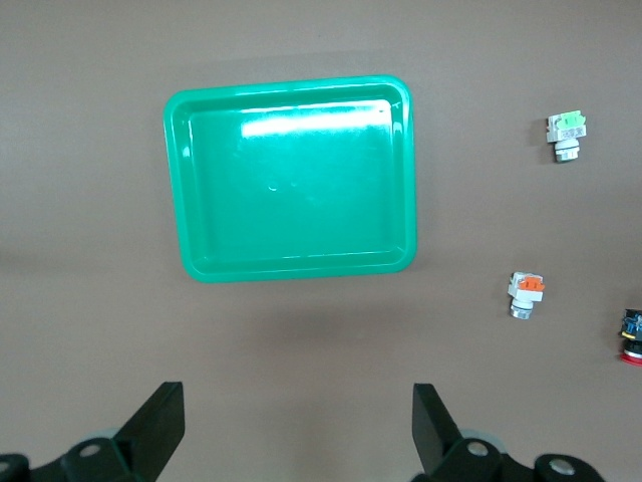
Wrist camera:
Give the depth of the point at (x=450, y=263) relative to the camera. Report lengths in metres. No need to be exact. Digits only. 0.57
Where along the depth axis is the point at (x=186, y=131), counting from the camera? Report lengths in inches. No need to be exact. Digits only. 21
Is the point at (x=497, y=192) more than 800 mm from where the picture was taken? No.
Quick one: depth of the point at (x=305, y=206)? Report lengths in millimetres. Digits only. 561
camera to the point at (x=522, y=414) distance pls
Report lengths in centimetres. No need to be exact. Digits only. 61
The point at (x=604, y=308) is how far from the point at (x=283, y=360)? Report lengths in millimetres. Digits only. 490
